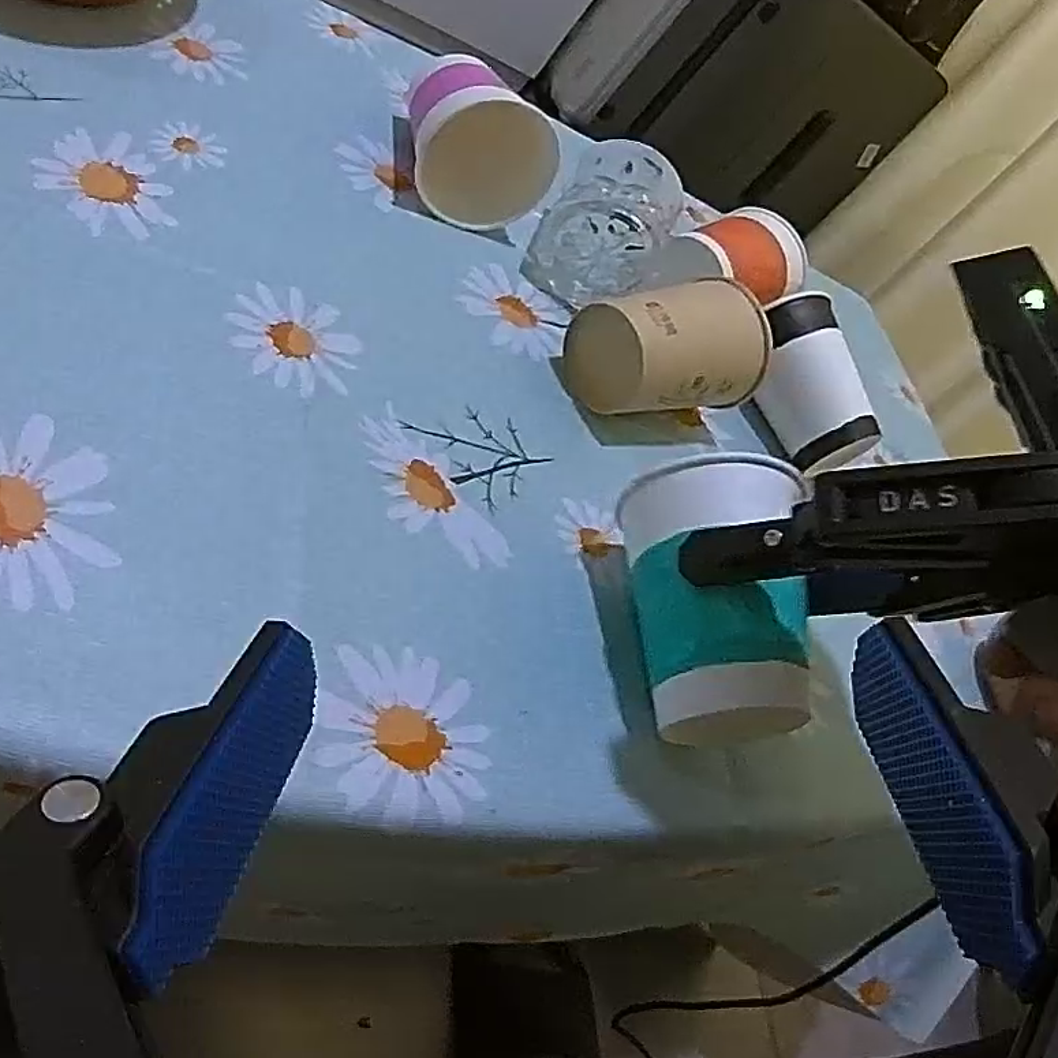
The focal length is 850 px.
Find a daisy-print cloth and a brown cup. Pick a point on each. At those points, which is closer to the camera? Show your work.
Daisy-print cloth: pixel (51, 354), depth ≈ 23.2 cm
Brown cup: pixel (672, 347), depth ≈ 38.0 cm
Depths: 23.2 < 38.0
Closer to the camera: daisy-print cloth
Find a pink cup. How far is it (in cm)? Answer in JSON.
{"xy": [483, 150], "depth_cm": 40.6}
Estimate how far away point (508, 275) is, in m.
0.434
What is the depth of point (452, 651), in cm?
26.5
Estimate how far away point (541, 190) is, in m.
0.435
